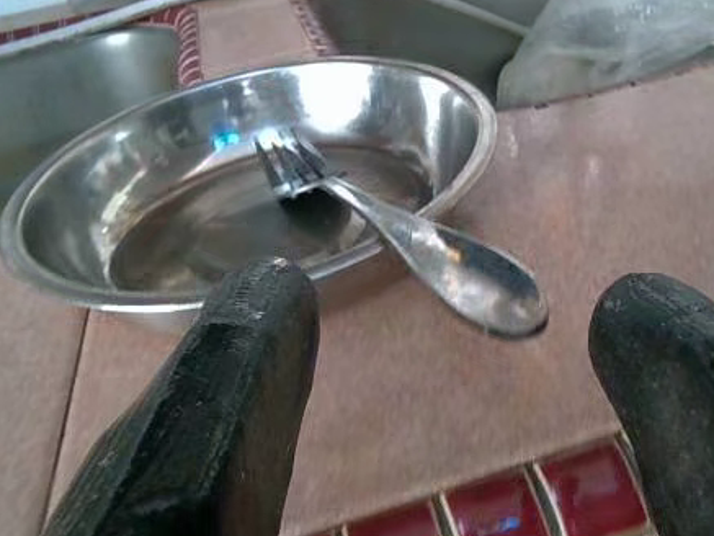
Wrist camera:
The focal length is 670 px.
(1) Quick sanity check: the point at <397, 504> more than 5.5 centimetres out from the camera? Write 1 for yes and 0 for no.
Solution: 1
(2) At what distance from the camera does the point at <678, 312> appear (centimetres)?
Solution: 8.1 centimetres
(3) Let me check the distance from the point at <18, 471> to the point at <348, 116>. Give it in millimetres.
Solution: 159 millimetres
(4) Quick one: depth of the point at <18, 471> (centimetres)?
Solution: 15.8 centimetres
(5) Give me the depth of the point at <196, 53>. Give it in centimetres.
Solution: 39.5 centimetres
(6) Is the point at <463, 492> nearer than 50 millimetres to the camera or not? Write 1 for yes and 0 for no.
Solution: 0
